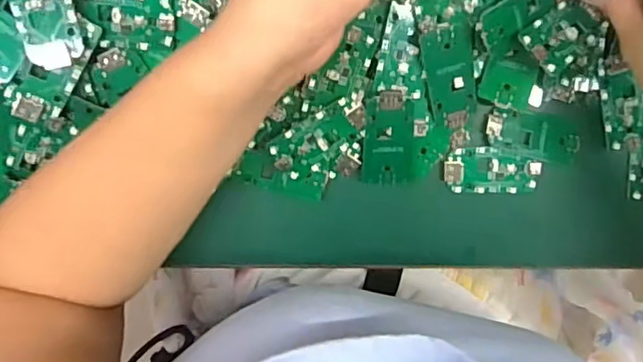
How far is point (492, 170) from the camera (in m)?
0.366
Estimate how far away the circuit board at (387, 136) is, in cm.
34.6
